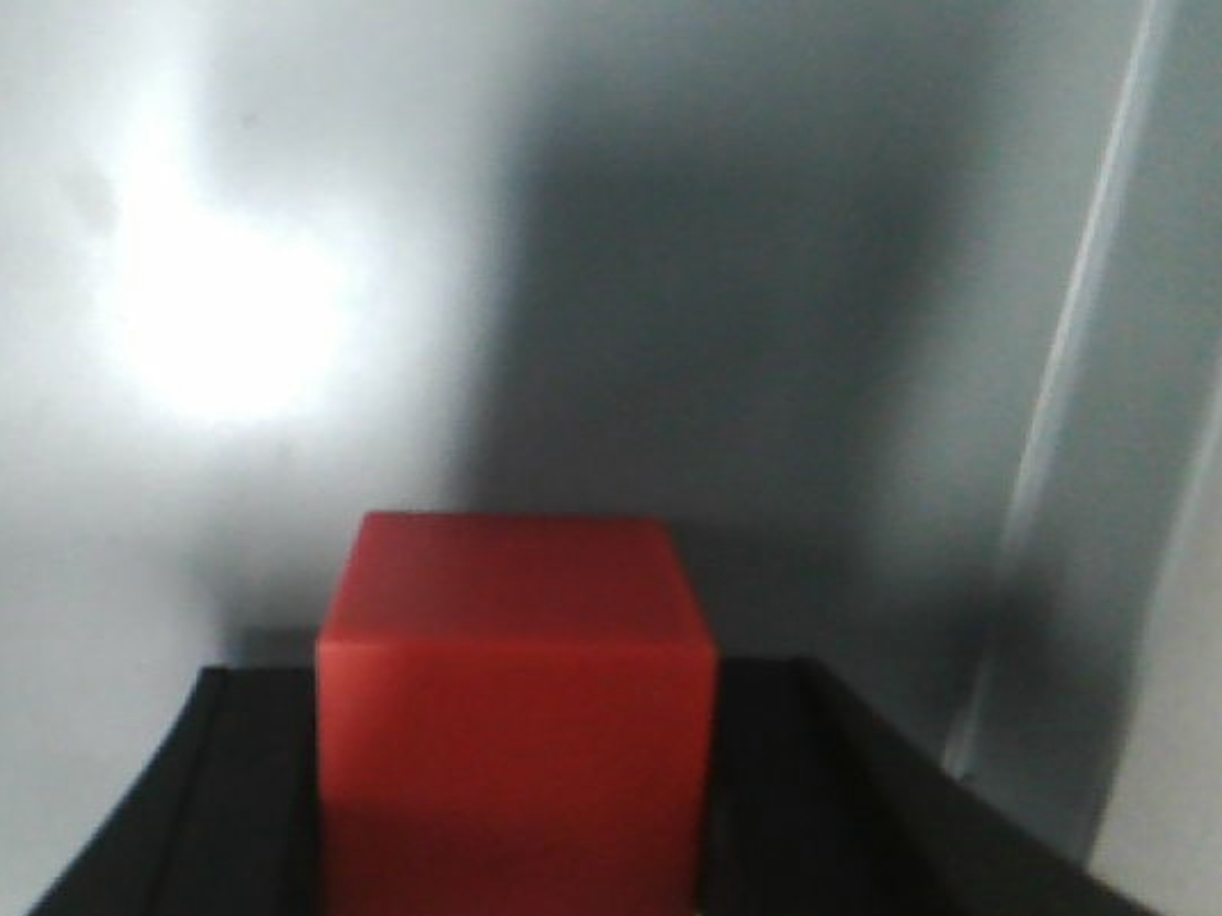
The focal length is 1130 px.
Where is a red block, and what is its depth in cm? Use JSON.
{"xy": [519, 663], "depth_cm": 9.9}
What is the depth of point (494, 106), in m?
0.123
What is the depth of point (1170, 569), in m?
0.116
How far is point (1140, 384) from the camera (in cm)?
11.7
